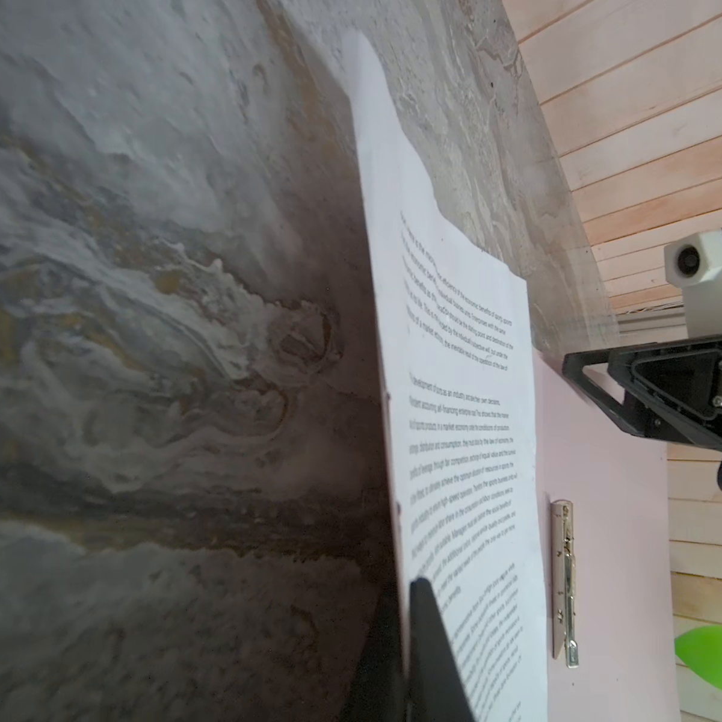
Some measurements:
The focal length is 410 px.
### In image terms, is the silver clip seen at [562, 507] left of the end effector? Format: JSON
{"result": false}

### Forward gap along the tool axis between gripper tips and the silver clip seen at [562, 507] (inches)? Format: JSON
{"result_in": 5.6}

